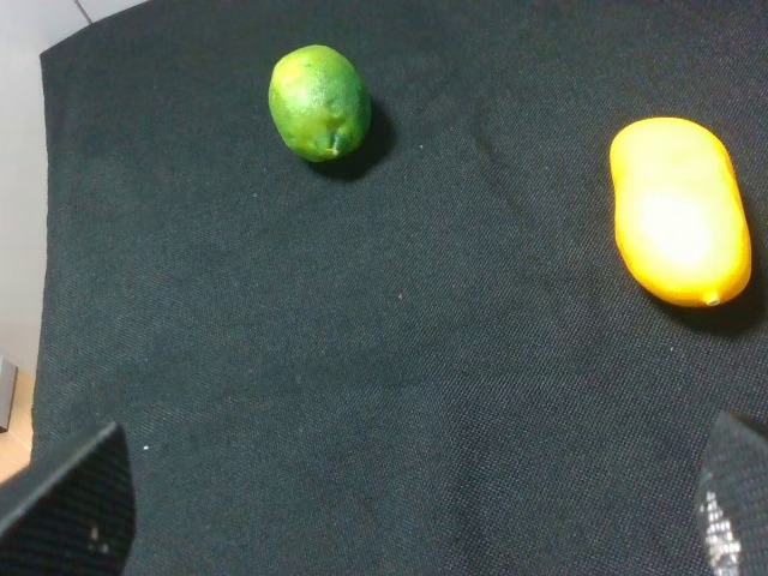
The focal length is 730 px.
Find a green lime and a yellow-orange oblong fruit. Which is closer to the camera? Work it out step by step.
Green lime: pixel (318, 102), depth ~ 34.9 cm
Yellow-orange oblong fruit: pixel (681, 209), depth ~ 28.0 cm
Compare the depths: 28.0 < 34.9
Closer to the camera: yellow-orange oblong fruit
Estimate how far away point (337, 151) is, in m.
0.36
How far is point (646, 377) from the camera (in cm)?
28.8
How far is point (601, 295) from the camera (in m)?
0.31
